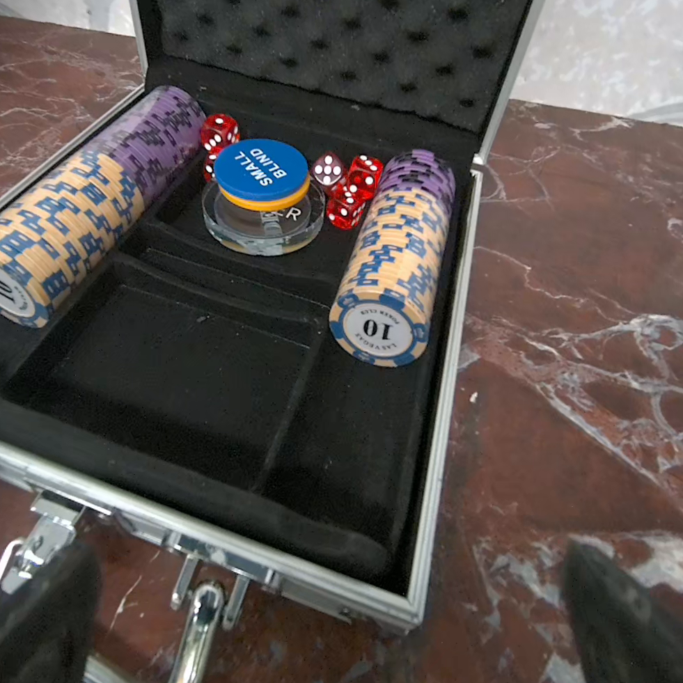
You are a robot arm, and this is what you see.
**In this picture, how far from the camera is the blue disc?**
24.5 cm

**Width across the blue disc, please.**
4.9 cm

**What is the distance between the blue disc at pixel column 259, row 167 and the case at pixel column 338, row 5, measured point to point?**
8.6 cm

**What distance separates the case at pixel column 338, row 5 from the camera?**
23.9 cm

